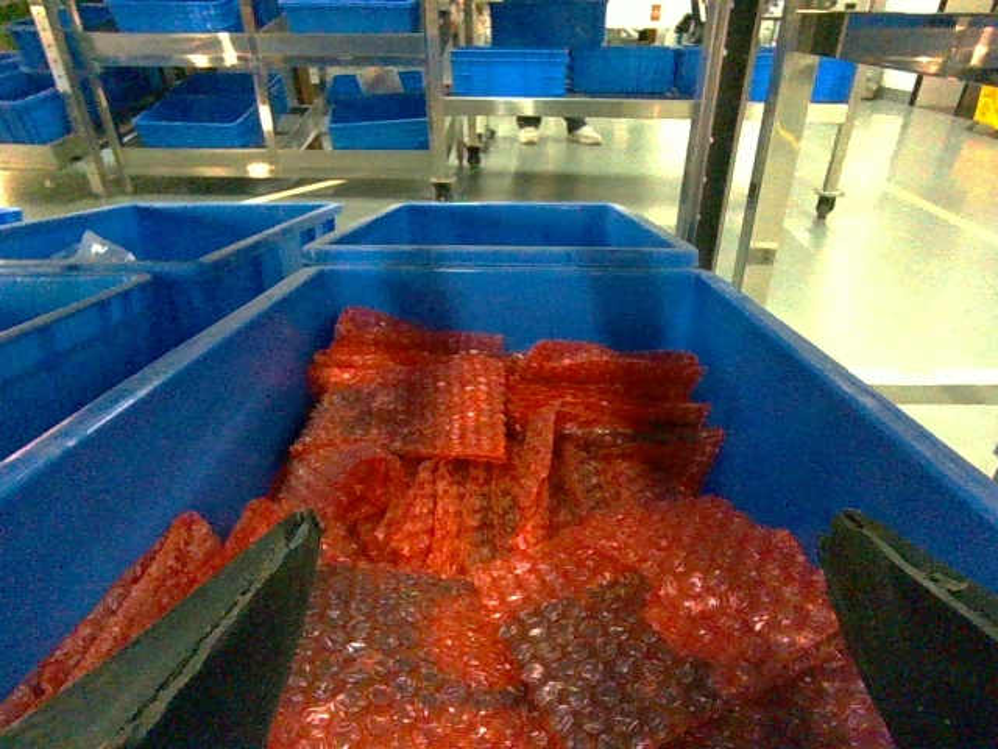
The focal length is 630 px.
**Question:** Which way should the end effector shift to line up with the red bubble bags at x=468, y=470, left or right? Answer in a sentence.
**Answer:** Relative to the gripper, the red bubble bags at x=468, y=470 is on the left.

**Question:** How much does the wrist need to advance for the fingertips to be even with the red bubble bags at x=468, y=470? Give it in cm. Answer in a sentence.
**Answer:** Depth-wise, along the approach, the red bubble bags at x=468, y=470 lies in front of the fingers by 23.1 cm.

